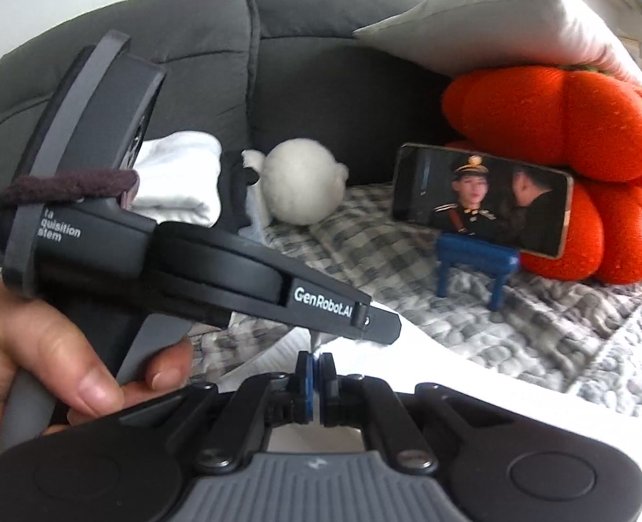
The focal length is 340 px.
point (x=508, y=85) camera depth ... 0.28 meters
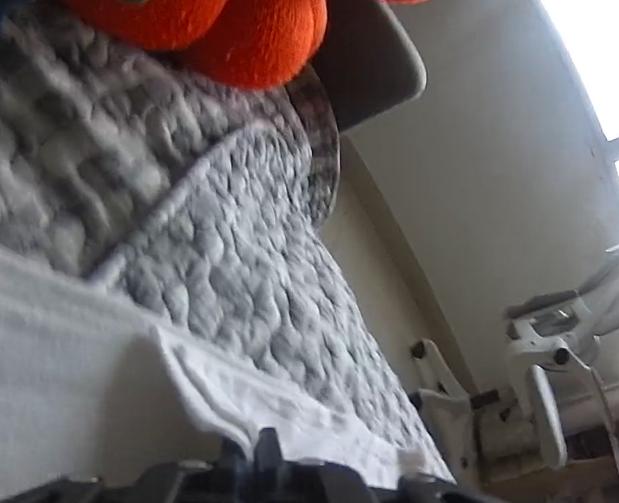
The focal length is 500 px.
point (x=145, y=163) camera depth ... 0.21 meters
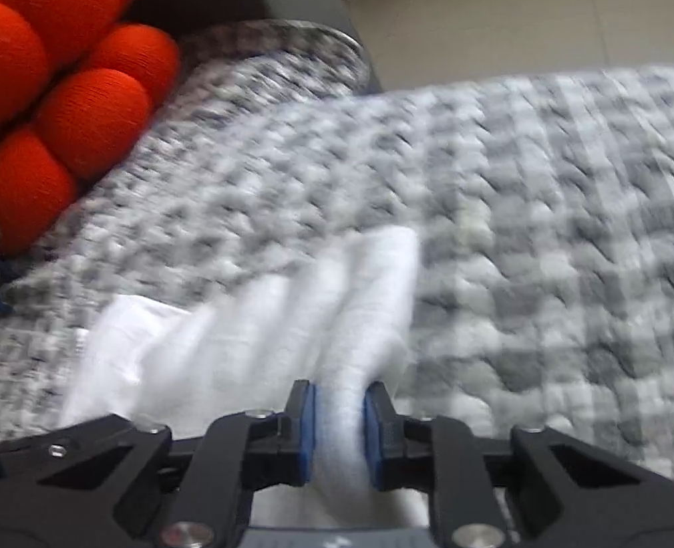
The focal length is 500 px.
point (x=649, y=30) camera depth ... 0.90 meters
